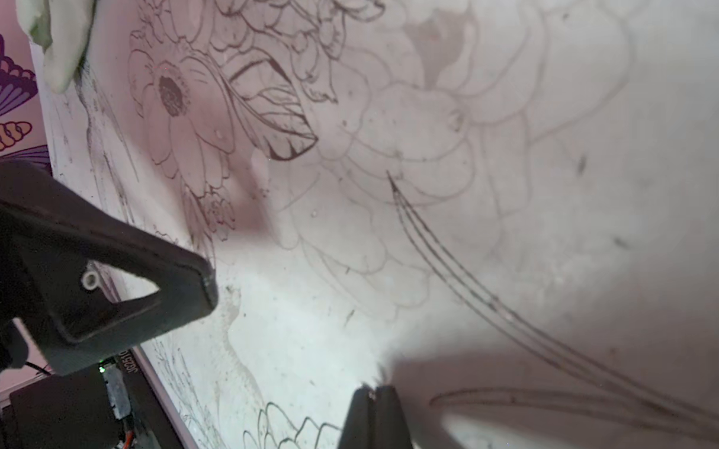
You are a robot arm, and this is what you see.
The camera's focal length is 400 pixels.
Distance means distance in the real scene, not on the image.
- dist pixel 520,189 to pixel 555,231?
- I get 0.8 centimeters.
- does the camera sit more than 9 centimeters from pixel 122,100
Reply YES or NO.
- YES
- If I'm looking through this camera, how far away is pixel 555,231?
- About 6.3 centimeters.
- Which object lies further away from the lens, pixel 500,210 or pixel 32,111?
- Pixel 32,111.
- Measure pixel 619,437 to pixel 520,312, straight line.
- Straight line: 2.2 centimeters.
